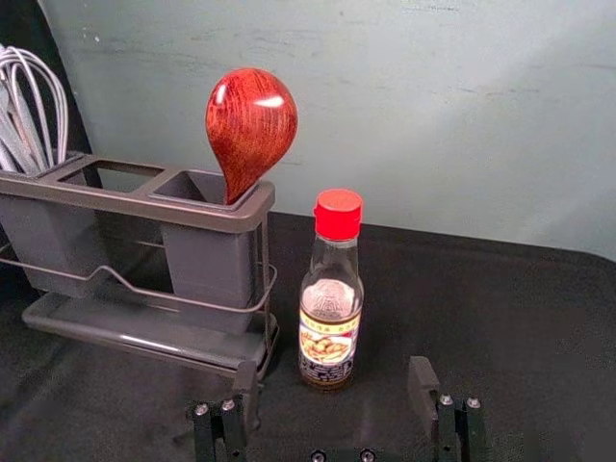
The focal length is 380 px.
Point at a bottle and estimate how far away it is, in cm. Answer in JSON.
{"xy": [329, 328], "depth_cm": 26.6}
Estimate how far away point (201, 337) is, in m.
0.341
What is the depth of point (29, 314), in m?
0.345
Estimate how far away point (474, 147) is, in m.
0.749
